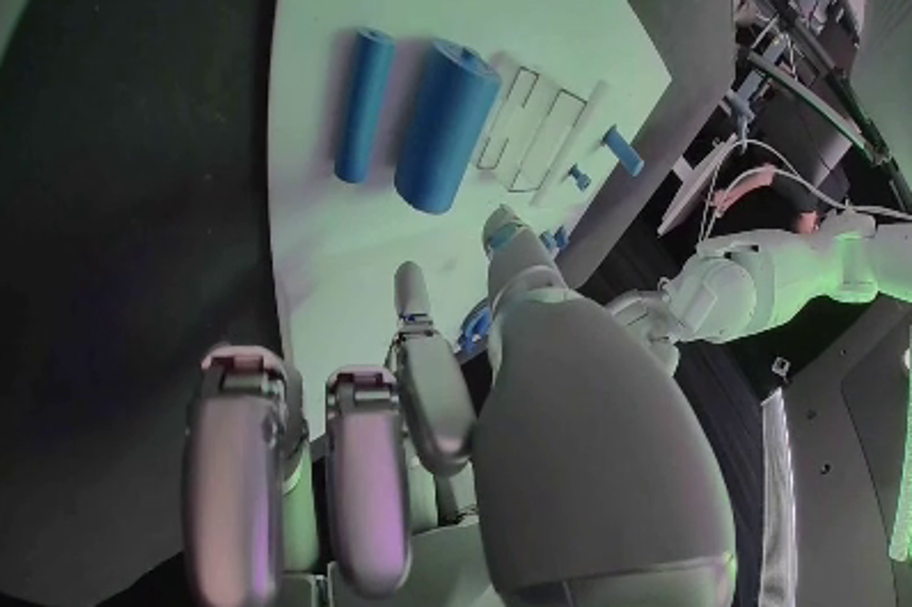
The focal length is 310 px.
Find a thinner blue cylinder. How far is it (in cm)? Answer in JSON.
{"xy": [372, 58], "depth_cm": 8.7}
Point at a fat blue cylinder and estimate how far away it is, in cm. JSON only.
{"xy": [457, 92], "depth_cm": 10.8}
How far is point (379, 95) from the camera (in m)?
0.099
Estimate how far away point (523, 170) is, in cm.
19.9
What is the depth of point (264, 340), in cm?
16.2
